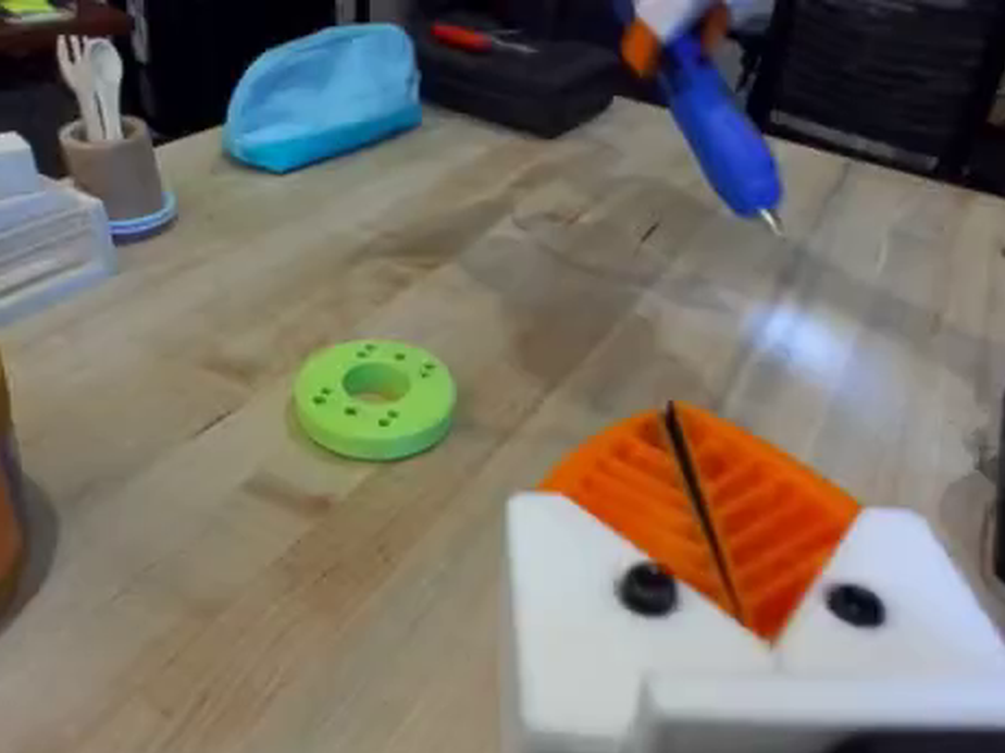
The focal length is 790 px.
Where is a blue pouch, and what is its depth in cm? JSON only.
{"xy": [327, 96], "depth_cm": 70.7}
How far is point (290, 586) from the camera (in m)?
0.346
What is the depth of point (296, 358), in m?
0.479
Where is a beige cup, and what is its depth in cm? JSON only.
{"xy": [114, 166], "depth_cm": 54.1}
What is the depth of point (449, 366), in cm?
48.9
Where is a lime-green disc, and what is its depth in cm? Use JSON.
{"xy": [375, 388], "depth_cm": 45.4}
